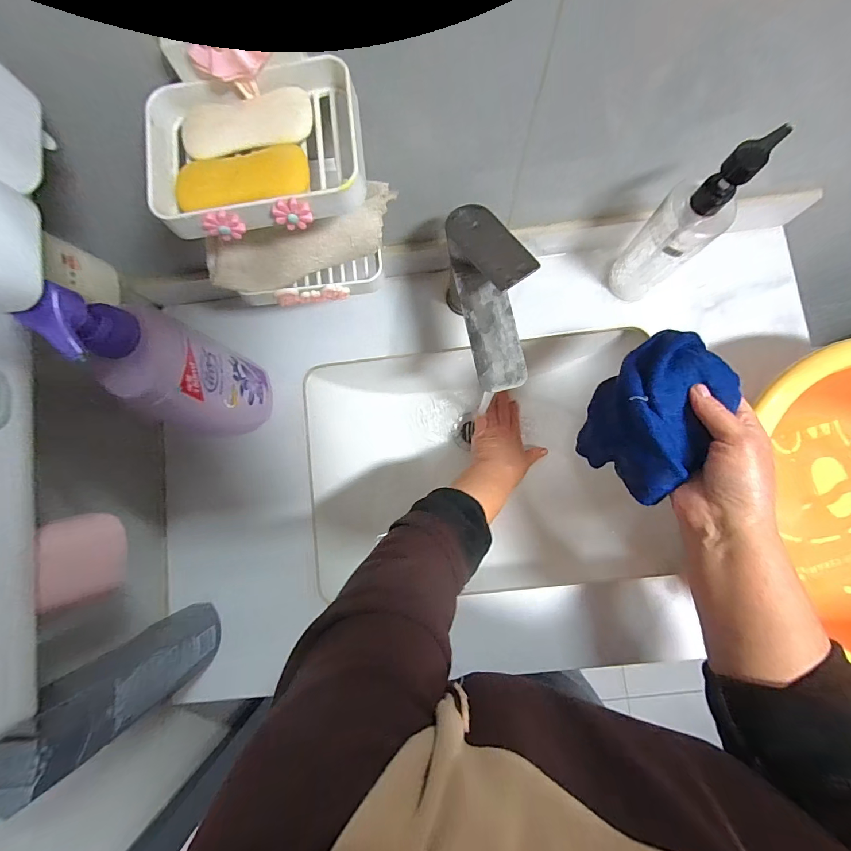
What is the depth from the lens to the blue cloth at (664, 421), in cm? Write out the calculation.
Opposite edges: (704, 343), (590, 466)
Real size across the view ≈ 15.7 cm
Size in pixels = √((704 - 590)² + (466 - 343)²) = 168 px
Focal length ≈ 390 px
Distance from the camera = focal length × real size / size in pixels = 390 × 15.7 / 168 = 36.4 cm
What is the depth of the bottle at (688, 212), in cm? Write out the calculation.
Opposite edges: (607, 279), (793, 129)
Real size across the view ≈ 23.2 cm
Size in pixels = √((793 - 607)² + (279 - 129)²) = 239 px
Distance from the camera = focal length × real size / size in pixels = 390 × 23.2 / 239 = 37.9 cm
